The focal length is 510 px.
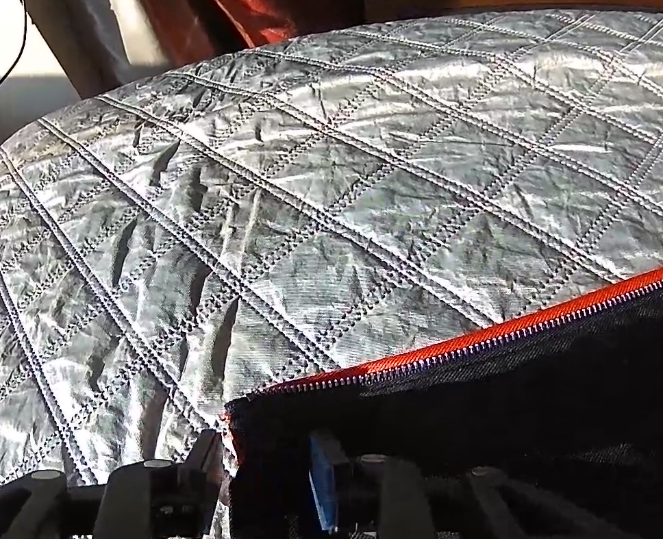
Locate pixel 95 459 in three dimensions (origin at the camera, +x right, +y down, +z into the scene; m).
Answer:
(-0.093, 0.076, 0.178)

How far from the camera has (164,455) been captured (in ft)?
0.577

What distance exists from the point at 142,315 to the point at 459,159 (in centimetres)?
16.9

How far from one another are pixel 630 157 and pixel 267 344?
0.199 meters

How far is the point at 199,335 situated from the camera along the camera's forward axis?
208mm

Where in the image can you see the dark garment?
(572, 403)

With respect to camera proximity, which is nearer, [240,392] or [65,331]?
[240,392]

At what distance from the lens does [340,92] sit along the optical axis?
0.295 metres

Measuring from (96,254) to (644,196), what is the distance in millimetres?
283

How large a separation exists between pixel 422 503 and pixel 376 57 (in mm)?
292

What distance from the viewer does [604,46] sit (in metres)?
0.278

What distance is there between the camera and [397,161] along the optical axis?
253mm

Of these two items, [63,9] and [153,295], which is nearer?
[153,295]

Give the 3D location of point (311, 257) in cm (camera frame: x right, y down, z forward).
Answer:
(-0.9, -0.5, 22.1)

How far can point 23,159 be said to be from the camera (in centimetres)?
36.5

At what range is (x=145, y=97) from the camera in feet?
1.198

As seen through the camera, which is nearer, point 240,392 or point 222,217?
point 240,392

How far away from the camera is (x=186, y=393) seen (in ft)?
0.629

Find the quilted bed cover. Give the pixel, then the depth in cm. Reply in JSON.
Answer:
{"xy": [332, 185], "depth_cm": 25.0}
